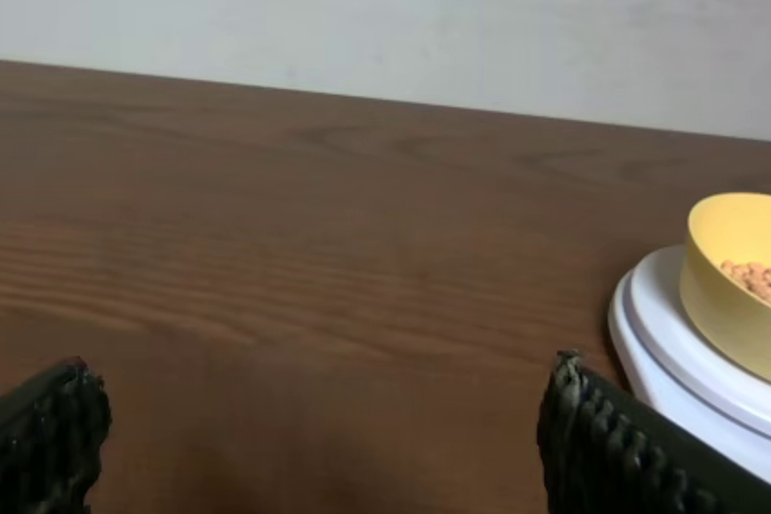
Prompt: I'm aiming for the scale at (x=688, y=391): left or right from here?
Response: right

Prompt: What's the range from the camera to the scale at (x=688, y=391)? (in centimeters) Number only.
Response: 28.3

